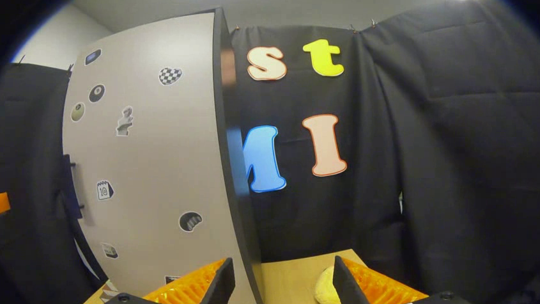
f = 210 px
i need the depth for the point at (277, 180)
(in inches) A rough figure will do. 33 in
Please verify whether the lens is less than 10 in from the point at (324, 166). no
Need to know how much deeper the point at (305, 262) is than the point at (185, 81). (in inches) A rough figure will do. 15 in
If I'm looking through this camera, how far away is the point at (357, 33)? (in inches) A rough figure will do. 39 in
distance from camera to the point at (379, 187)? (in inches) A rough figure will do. 33 in
